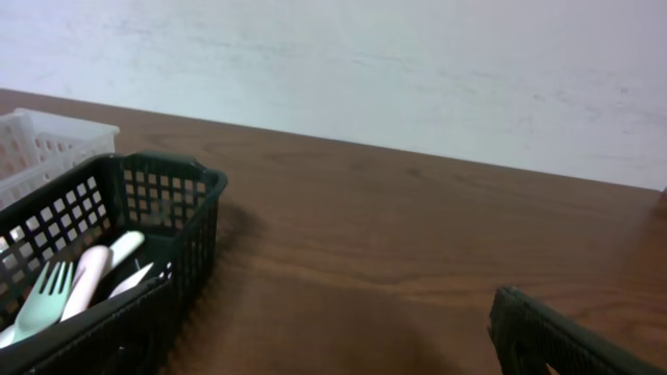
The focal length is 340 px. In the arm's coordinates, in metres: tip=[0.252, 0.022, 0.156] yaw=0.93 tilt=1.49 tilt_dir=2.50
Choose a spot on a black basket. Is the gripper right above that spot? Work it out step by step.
Black basket: pixel (147, 192)
Where the gripper would land: below the picture
Error right in the picture ≈ -0.172 m
Error up in the picture ≈ 0.214 m
Picture right, in the arm's axes = (cos(yaw), sin(yaw)) = (cos(0.93), sin(0.93)) = (0.598, 0.802)
Picture up, in the arm's axes = (-sin(yaw), cos(yaw)) = (-0.802, 0.598)
Move = error right × picture right + error up × picture up = -0.172 × (0.598, 0.802) + 0.214 × (-0.802, 0.598) = (-0.274, -0.010) m
Goal = tip + move = (0.252, 0.022) + (-0.274, -0.010) = (-0.022, 0.012) m
Distance to move = √((-0.274)² + (-0.010)²) = 0.274 m
Lined up (within 0.02 m)? 0.274 ≥ 0.02, so no
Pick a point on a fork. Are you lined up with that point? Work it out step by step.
Fork: pixel (40, 313)
Where the gripper would land: below the picture
Error right in the picture ≈ -0.201 m
Error up in the picture ≈ 0.099 m
Picture right, in the arm's axes = (cos(yaw), sin(yaw)) = (cos(0.93), sin(0.93)) = (0.598, 0.802)
Picture up, in the arm's axes = (-sin(yaw), cos(yaw)) = (-0.802, 0.598)
Move = error right × picture right + error up × picture up = -0.201 × (0.598, 0.802) + 0.099 × (-0.802, 0.598) = (-0.200, -0.102) m
Goal = tip + move = (0.252, 0.022) + (-0.200, -0.102) = (0.052, -0.080) m
Distance to move = √((-0.200)² + (-0.102)²) = 0.225 m
Lined up (within 0.02 m)? 0.225 ≥ 0.02, so no
